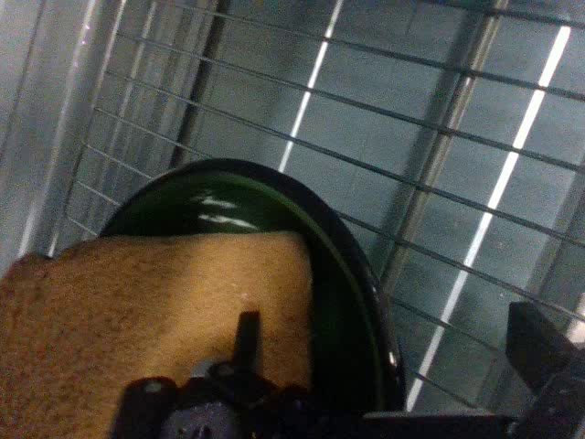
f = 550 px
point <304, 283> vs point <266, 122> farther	point <266, 122>
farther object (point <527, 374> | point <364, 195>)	point <364, 195>
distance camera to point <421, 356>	9.6 inches
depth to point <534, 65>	9.0 inches
